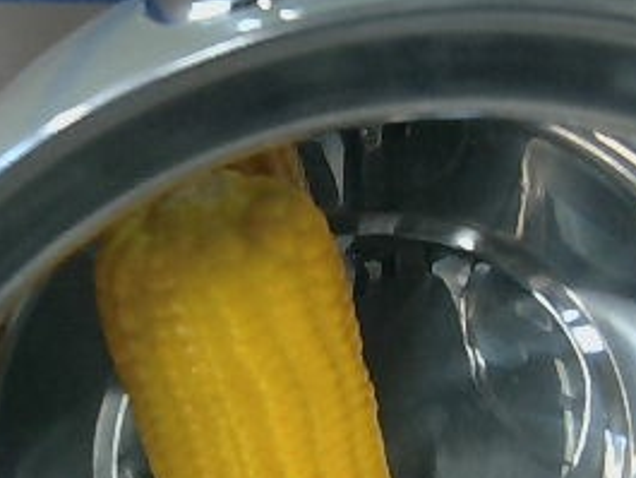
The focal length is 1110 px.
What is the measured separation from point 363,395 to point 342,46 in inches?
3.66

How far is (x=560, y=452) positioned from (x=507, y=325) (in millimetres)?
38

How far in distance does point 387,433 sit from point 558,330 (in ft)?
0.160

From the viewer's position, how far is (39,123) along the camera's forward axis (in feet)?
0.515

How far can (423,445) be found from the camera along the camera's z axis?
0.283 m

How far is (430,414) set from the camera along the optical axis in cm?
28.1

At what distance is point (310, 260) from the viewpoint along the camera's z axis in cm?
21.9

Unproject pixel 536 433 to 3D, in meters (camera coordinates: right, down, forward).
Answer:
(0.055, 0.049, 0.284)

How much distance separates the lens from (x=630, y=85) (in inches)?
6.72

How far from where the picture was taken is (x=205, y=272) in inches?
8.10

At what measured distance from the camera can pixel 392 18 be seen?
16.2 centimetres

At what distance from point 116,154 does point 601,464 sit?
17.6 centimetres

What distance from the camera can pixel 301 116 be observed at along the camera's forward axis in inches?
6.51

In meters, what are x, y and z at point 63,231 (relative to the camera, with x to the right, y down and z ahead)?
(-0.038, -0.001, 0.165)

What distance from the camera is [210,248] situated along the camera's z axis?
0.676 feet

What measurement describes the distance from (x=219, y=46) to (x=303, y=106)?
0.016 meters

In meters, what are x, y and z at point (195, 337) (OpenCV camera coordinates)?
(-0.023, 0.018, 0.206)

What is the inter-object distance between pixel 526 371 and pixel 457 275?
32mm
